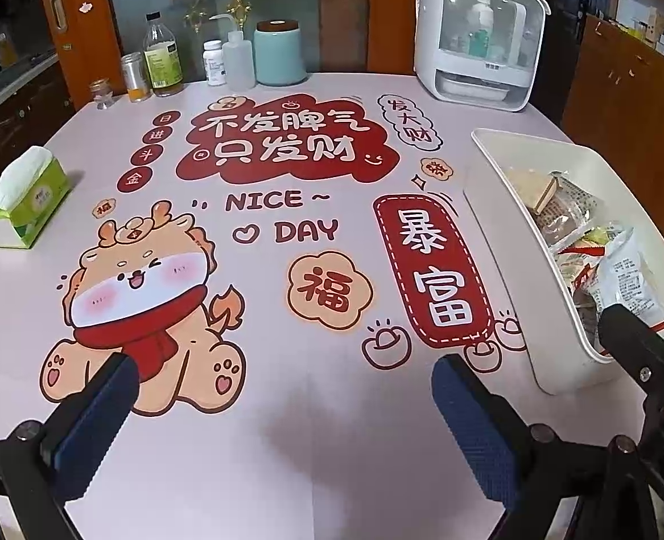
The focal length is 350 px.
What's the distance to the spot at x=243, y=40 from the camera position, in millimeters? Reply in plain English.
Looks like 576 millimeters.
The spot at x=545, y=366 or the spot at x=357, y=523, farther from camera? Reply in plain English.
The spot at x=545, y=366 is further away.
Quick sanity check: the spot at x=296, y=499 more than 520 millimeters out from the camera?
No.
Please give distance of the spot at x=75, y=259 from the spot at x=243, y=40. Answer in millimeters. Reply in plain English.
It comes to 530 millimeters.
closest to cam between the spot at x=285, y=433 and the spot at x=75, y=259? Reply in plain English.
the spot at x=285, y=433
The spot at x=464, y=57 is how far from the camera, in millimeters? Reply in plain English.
Looks like 557 millimeters.
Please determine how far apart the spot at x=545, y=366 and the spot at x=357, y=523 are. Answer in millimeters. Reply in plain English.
Looks like 201 millimeters.
